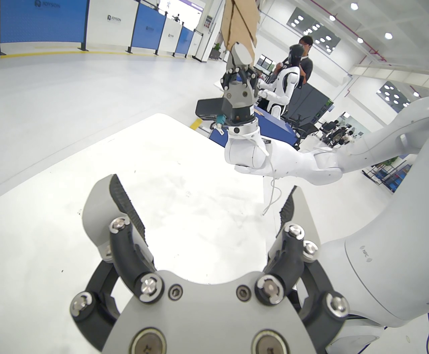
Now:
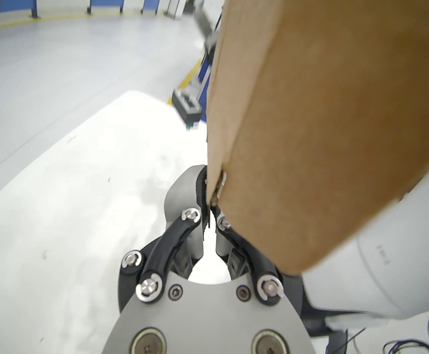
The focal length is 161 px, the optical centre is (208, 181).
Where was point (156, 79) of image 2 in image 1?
[180, 109]
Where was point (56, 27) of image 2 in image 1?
[100, 60]
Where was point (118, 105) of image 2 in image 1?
[149, 121]
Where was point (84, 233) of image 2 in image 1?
hidden
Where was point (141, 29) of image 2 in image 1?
[172, 68]
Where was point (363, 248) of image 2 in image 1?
[349, 249]
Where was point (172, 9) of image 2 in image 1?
[199, 55]
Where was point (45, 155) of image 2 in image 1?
[92, 147]
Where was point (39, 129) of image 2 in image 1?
[76, 139]
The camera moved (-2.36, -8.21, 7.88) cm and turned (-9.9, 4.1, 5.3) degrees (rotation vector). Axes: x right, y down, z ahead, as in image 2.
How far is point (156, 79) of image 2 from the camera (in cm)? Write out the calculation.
In image 1: (180, 109)
Lens distortion: small
Without the rotation = (180, 109) rotated by (9.9, -4.1, -5.3) degrees = (156, 75)
Shift in y = 75 − 79 = -4 px, too small to triangulate
Depth ≈ 238.4 cm
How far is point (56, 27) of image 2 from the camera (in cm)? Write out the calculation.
In image 1: (100, 60)
Lens distortion: too large to triangulate
Depth ≈ 215.3 cm
